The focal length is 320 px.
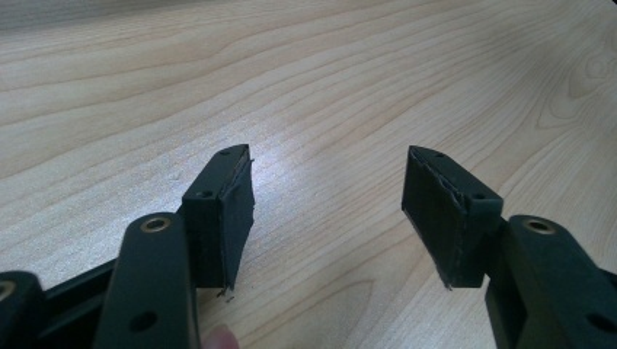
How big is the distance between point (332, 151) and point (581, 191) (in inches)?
6.97

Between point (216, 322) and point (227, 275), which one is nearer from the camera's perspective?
point (227, 275)

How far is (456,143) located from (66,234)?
0.607ft

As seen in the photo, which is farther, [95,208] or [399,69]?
[399,69]

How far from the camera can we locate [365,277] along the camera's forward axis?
12.7 centimetres

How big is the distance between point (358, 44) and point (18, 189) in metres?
0.173

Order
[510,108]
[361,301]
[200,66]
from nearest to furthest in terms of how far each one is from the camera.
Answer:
[361,301] < [200,66] < [510,108]

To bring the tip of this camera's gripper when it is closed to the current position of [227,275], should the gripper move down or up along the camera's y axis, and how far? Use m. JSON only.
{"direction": "down", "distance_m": 0.030}

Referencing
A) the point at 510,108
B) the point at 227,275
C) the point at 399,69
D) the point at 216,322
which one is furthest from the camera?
the point at 510,108

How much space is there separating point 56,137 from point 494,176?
0.208 m

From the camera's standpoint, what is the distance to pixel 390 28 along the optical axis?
8.18 inches

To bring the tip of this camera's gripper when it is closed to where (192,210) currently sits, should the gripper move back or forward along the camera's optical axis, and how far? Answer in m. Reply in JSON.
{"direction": "back", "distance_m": 0.035}

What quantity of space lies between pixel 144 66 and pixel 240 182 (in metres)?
0.084

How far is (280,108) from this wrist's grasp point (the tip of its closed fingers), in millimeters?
52

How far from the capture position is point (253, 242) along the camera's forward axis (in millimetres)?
117

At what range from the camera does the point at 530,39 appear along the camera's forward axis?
0.276 metres

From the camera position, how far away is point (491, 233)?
76 mm

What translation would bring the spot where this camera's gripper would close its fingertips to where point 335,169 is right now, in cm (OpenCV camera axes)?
(0.8, 0.2, 3.7)

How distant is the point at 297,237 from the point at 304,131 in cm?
5.0

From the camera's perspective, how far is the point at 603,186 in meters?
0.215

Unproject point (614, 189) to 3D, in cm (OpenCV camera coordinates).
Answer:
(21.3, 1.1, 21.9)

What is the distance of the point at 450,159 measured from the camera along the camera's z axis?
0.094 m

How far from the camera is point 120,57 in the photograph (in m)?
0.130

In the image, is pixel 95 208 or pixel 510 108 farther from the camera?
pixel 510 108

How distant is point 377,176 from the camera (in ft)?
0.496

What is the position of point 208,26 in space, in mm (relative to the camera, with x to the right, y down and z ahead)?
(-49, -73, 154)

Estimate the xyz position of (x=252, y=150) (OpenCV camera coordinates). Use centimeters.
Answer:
(-2.4, -1.0, 13.4)
